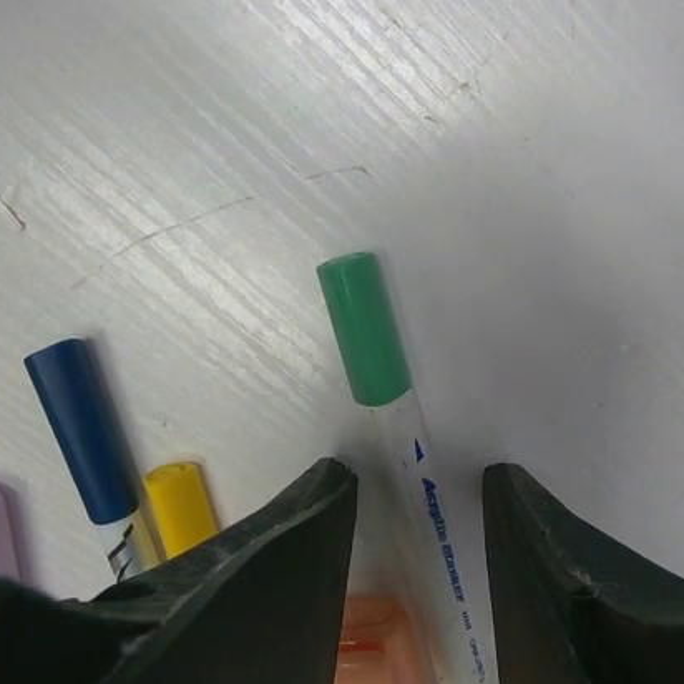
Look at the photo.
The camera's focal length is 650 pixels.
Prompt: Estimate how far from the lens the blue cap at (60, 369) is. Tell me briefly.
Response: Roughly 136 mm from the viewpoint.

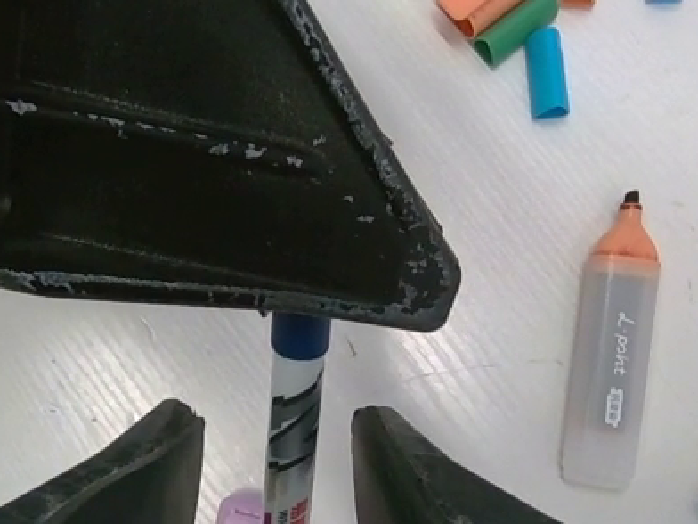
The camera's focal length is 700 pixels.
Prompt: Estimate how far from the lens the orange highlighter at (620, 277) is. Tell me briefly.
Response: Roughly 235 mm from the viewpoint.

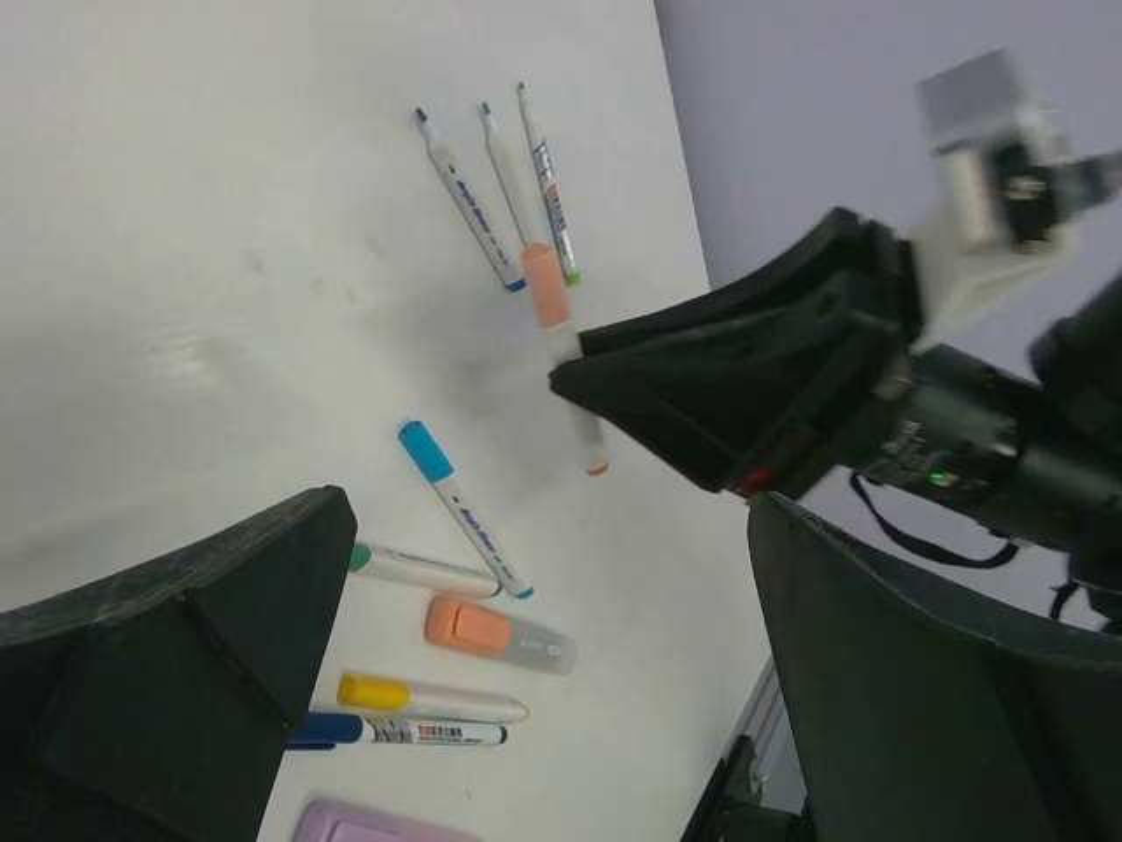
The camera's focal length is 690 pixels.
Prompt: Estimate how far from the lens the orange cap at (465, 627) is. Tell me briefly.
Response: Roughly 326 mm from the viewpoint.

